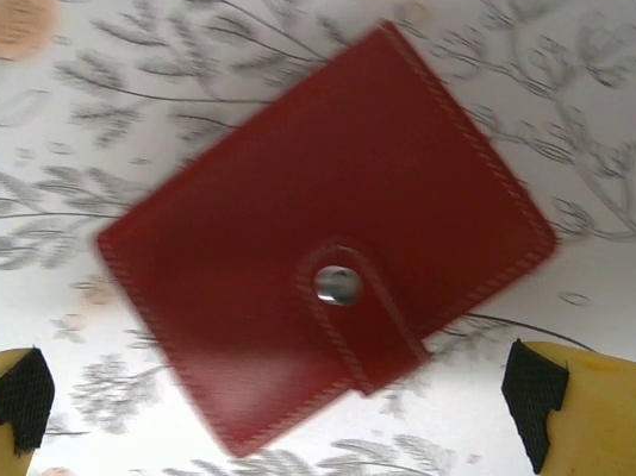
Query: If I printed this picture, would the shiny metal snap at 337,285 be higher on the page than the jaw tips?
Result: Yes.
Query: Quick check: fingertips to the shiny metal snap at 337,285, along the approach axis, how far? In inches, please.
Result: 1.1 in from the fingertips.
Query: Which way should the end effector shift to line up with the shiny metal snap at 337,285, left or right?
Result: Pretty sure it's right.
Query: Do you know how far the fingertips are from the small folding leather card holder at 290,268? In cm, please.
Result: My estimate: 3.4 cm.
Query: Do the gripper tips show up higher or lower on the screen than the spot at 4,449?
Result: The gripper tips are higher in the photo.
